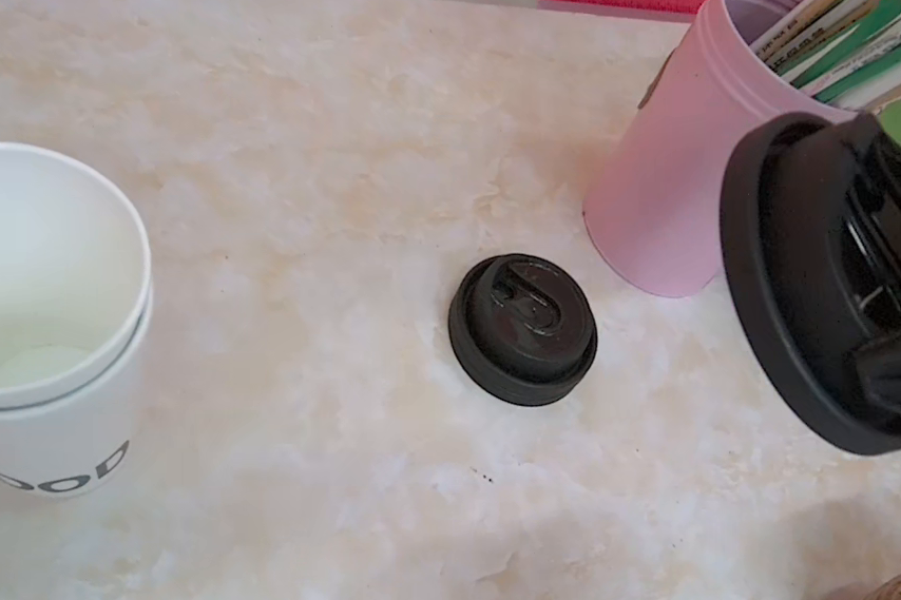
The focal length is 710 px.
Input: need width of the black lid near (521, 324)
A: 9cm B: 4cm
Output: A
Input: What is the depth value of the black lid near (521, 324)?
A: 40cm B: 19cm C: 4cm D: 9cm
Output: A
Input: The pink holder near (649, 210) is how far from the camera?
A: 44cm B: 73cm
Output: A
